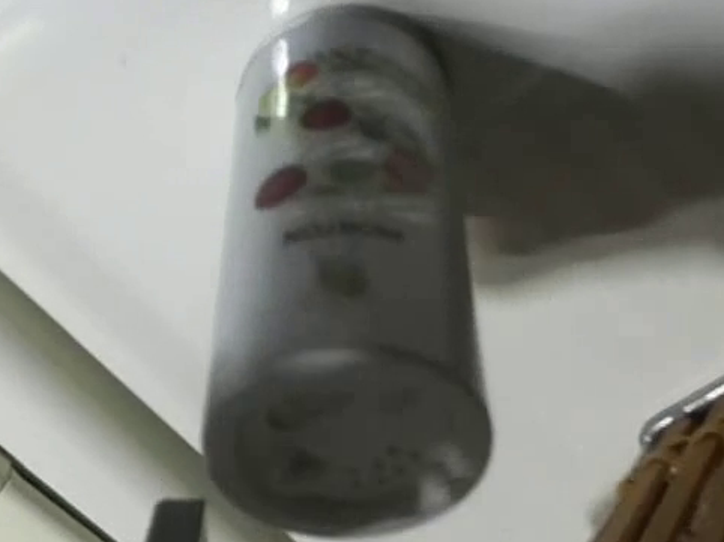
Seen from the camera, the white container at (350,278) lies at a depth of 154 millimetres.
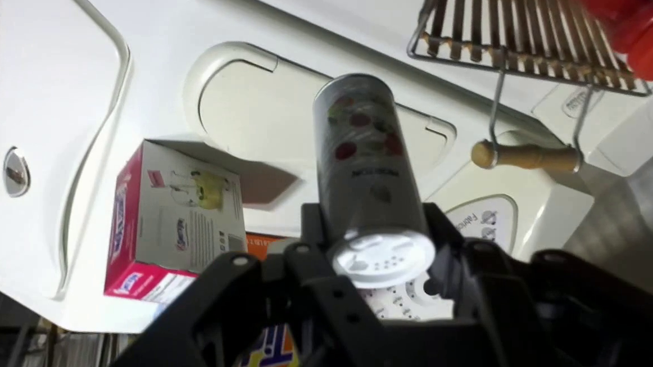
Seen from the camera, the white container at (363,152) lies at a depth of 161 millimetres.
